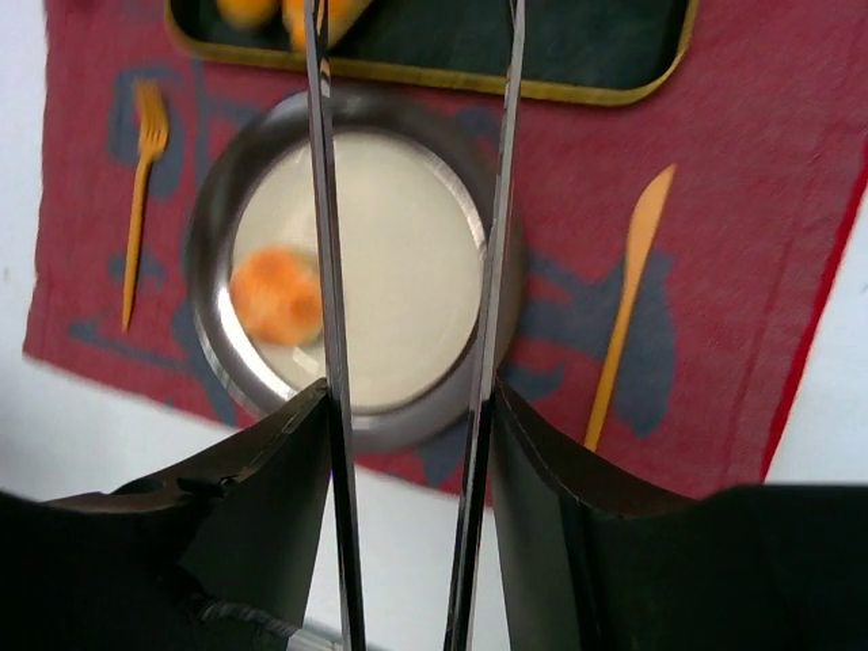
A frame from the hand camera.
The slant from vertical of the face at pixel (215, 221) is 62°.
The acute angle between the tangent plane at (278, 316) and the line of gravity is 77°.
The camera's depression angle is 70°.
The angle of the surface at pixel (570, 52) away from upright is 82°.
